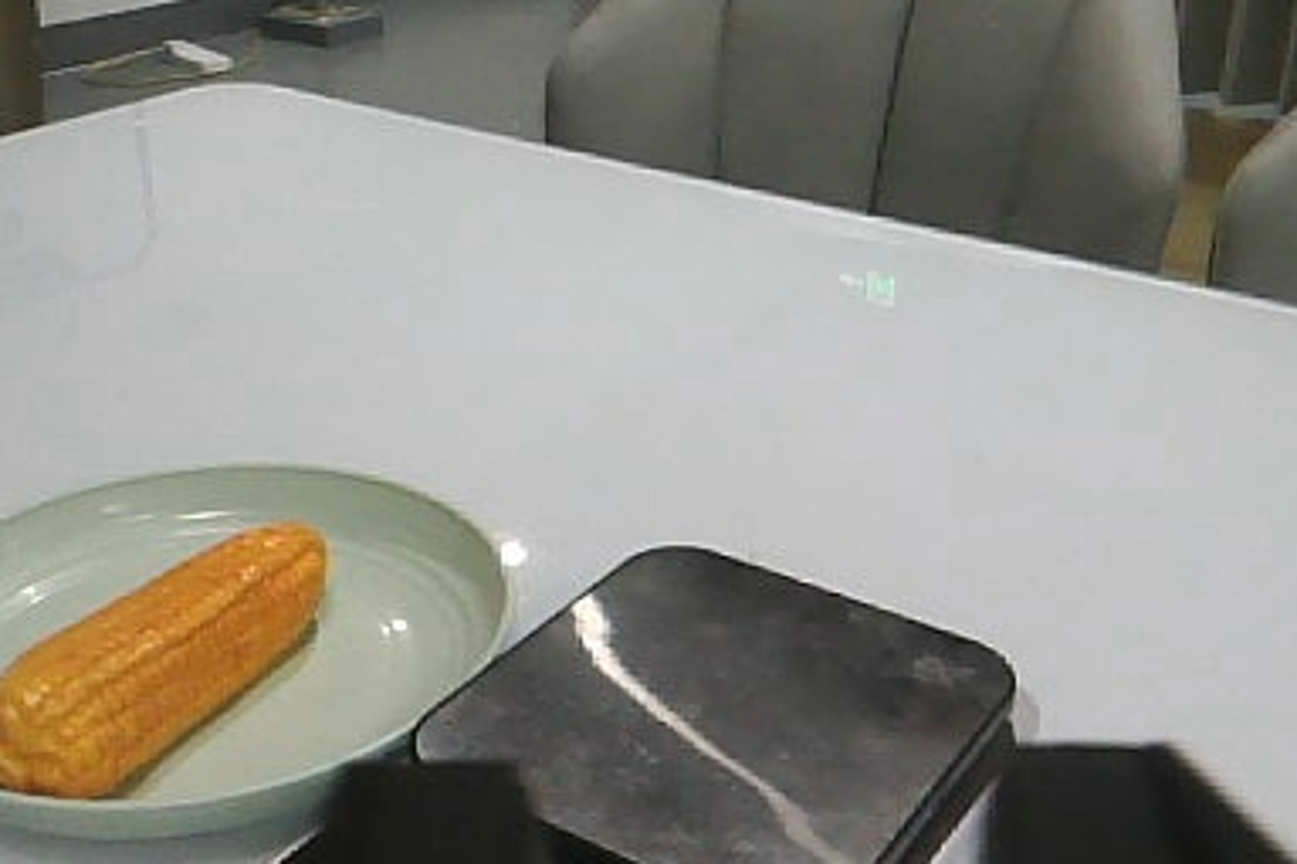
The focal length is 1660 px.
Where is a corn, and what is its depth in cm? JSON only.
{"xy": [140, 672], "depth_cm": 47.9}
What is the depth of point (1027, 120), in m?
1.190
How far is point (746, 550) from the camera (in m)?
0.631
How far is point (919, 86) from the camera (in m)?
1.255
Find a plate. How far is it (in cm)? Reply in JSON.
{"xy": [418, 598], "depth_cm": 57.5}
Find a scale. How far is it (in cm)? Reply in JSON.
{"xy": [750, 750], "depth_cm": 45.6}
